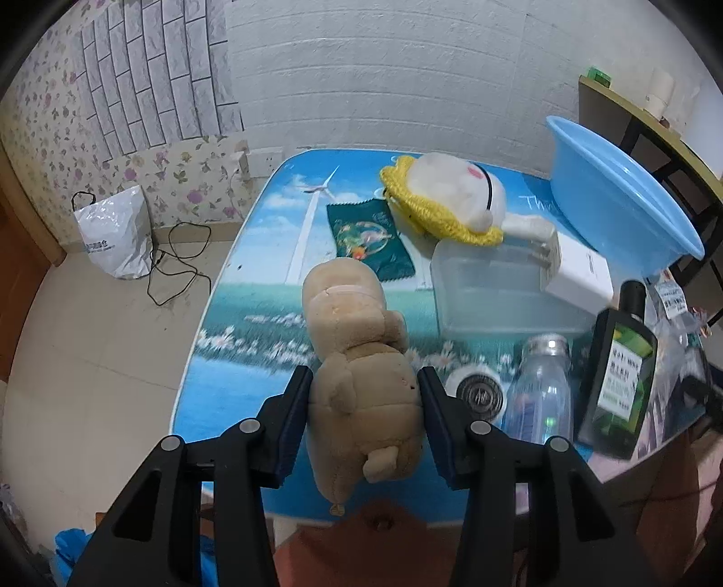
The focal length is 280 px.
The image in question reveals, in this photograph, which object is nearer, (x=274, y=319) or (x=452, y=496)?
(x=452, y=496)

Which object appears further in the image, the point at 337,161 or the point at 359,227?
the point at 337,161

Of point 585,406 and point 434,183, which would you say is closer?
point 585,406

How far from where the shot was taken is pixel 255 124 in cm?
59.4

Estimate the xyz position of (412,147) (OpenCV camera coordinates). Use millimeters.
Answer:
(131, -412, 653)

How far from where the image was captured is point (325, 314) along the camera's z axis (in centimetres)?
11.3

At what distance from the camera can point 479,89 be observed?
484 mm

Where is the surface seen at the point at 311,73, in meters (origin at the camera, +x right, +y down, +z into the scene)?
(-0.122, -0.541, 0.484)

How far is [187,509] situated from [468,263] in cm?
17.1

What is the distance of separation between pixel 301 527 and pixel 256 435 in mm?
77

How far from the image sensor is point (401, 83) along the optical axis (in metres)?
0.502

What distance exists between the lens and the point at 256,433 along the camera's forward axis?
70mm

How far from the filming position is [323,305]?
116 millimetres

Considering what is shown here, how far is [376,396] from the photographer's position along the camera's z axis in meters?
0.093

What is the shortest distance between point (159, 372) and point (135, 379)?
0.364 feet

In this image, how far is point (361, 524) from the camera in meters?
0.096

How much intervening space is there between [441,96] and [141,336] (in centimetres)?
117.1

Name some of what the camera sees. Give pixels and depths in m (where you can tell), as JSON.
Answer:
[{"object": "white charger", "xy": [576, 271], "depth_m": 0.121}, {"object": "green label", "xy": [617, 370]}, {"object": "table", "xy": [253, 316], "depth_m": 0.167}, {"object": "yellow knitted hat", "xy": [437, 215], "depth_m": 0.149}, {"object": "tan plush toy", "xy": [357, 361], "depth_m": 0.099}, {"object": "dark green snack packet", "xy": [369, 239], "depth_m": 0.194}]
